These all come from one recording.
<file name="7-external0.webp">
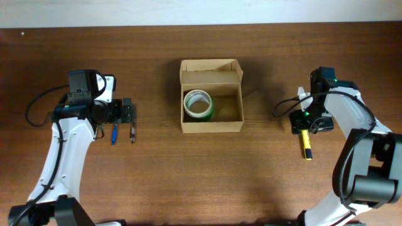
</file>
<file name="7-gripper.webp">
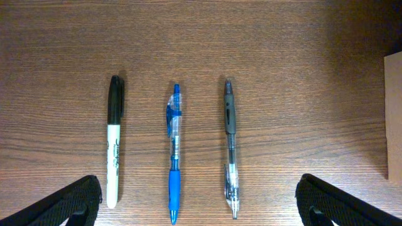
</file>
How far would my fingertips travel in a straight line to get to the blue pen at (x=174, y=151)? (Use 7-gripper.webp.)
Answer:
Looks like 0.116 m.
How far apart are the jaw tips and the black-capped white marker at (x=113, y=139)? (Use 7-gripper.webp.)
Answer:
0.141 m.
